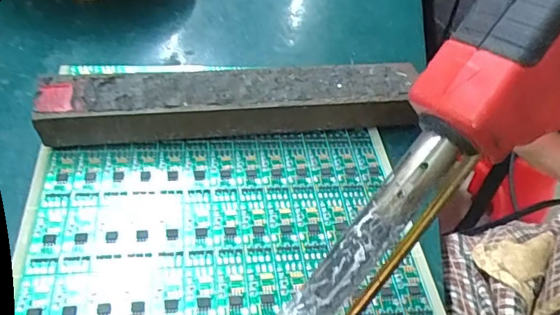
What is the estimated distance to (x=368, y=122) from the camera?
0.27m

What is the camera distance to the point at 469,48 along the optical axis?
5.65 inches

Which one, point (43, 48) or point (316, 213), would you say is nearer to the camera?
point (316, 213)

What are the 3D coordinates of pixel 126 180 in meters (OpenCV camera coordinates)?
(-0.068, 0.010, 0.230)

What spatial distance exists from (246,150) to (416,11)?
187mm

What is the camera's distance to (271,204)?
0.760ft

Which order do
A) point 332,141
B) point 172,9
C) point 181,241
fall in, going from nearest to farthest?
1. point 181,241
2. point 332,141
3. point 172,9

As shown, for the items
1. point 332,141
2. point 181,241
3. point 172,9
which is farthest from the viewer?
point 172,9

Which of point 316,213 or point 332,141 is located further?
point 332,141

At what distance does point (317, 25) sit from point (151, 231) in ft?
0.62

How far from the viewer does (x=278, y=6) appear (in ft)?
1.14

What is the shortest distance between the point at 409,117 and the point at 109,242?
0.16 metres

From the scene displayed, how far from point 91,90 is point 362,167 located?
13.3 cm

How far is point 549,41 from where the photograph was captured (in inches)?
5.32

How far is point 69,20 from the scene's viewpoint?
12.13 inches

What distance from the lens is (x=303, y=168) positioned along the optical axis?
248 mm

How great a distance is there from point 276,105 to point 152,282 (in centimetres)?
10.1

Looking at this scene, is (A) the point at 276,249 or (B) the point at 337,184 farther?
(B) the point at 337,184

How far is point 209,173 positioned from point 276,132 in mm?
42

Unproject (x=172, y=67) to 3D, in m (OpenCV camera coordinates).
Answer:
(-0.060, -0.051, 0.290)

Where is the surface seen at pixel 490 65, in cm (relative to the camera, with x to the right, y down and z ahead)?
(5.6, -2.4, 13.8)

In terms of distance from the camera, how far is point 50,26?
300 millimetres

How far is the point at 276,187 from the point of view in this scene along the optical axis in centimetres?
23.9
